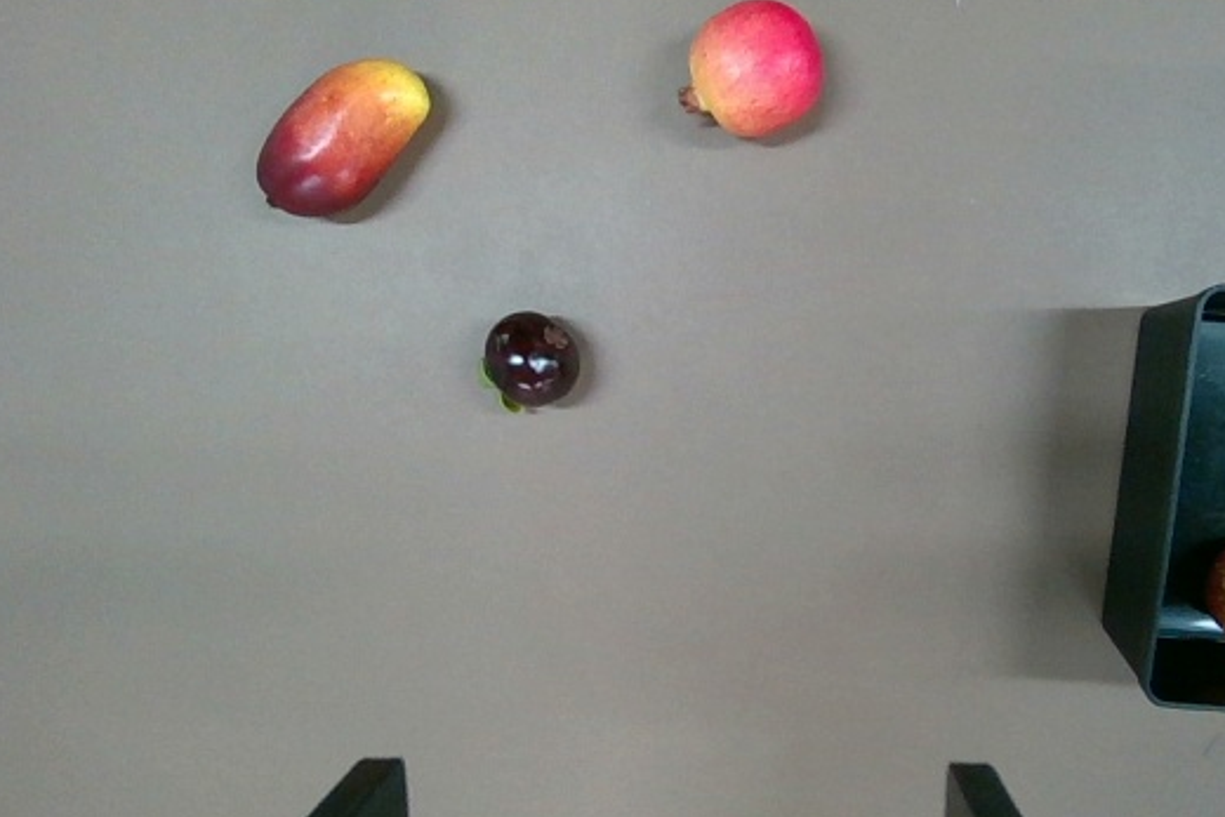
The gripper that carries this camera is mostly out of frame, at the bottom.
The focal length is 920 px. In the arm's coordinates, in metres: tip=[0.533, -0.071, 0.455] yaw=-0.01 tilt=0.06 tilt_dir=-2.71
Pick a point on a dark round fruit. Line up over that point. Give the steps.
Dark round fruit: at (528, 349)
Where the gripper would land: (757, 477)
Gap right in the image ≈ -0.140 m
Gap up in the image ≈ 0.088 m
Image right, in the arm's axes = (cos(yaw), sin(yaw)) = (cos(-0.01), sin(-0.01)) = (1.000, -0.010)
Image up, in the arm's axes = (-sin(yaw), cos(yaw)) = (0.010, 1.000)
Move = gap right × image right + gap up × image up = -0.140 × (1.000, -0.010) + 0.088 × (0.010, 1.000) = (-0.139, 0.089) m
Target = tip + move = (0.533, -0.071) + (-0.139, 0.089) = (0.394, 0.018) m
Distance to move = √((-0.139)² + 0.089²) = 0.165 m
Lined up to begin with (within 0.02 m)? 0.165 ≥ 0.02, so no
